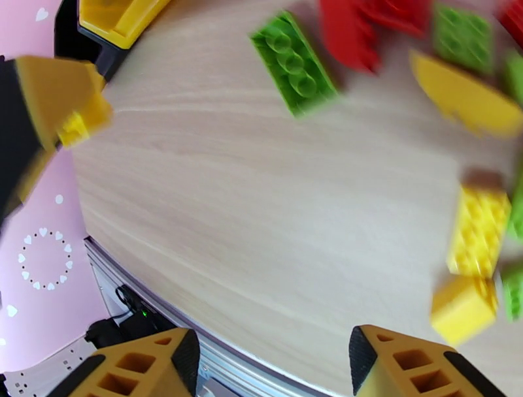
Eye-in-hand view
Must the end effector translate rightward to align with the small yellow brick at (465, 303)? yes
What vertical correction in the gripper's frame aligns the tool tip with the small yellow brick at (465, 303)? down 0.9 inches
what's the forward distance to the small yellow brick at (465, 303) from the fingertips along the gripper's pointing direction around 0.9 inches
